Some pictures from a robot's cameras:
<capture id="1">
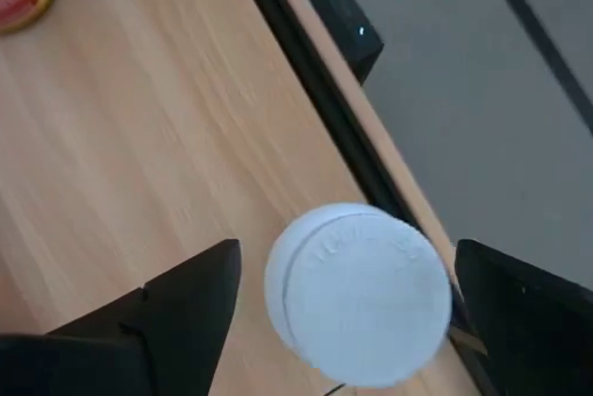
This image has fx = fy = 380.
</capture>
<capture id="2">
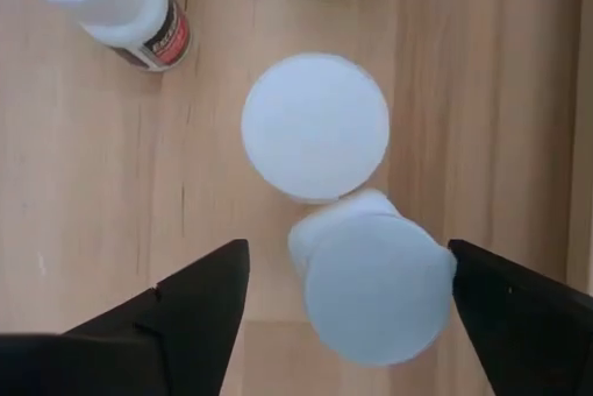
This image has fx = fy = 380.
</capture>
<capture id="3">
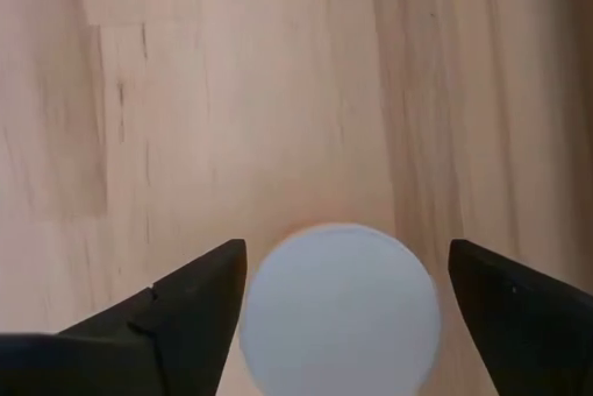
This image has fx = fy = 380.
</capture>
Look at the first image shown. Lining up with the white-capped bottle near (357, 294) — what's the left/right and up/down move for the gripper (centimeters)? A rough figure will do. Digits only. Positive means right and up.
(0, -1)
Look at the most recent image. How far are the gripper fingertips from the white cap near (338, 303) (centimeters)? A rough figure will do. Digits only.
3
